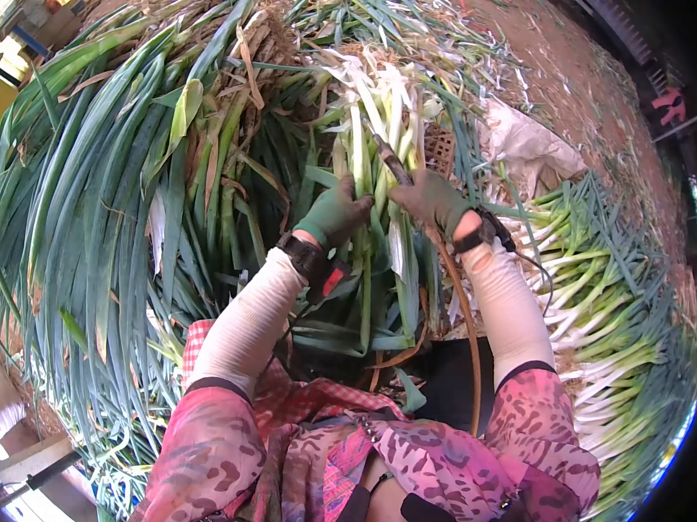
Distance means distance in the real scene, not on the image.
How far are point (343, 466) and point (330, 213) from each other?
27.9 centimetres

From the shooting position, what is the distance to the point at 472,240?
1.021 feet

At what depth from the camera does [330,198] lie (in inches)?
13.68

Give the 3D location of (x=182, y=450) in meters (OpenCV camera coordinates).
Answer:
(-0.124, 0.154, 0.140)

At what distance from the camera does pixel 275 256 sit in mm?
301

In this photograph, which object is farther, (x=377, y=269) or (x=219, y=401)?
(x=377, y=269)

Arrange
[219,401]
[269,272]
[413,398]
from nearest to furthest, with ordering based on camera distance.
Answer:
[219,401] → [269,272] → [413,398]

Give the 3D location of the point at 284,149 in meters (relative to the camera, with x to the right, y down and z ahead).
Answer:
(-0.135, -0.242, 0.532)

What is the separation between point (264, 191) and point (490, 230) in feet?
1.384

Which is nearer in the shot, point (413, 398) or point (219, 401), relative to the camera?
point (219, 401)

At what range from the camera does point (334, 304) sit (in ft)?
1.660

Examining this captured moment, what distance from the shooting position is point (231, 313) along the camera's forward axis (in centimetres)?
27.4

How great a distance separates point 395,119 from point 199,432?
23.45 inches

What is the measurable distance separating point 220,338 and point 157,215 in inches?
9.27

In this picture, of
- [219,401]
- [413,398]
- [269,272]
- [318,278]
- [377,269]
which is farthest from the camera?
[377,269]

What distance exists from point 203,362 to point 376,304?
30.4 centimetres

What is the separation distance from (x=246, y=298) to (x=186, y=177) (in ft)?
0.822

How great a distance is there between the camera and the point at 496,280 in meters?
0.299

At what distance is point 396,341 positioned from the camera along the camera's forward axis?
40.3 centimetres

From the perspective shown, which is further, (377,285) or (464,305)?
(377,285)

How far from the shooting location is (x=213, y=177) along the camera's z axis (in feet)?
1.291

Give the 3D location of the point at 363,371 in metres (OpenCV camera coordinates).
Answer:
(0.036, 0.229, 0.520)

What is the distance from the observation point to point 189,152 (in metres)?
0.357
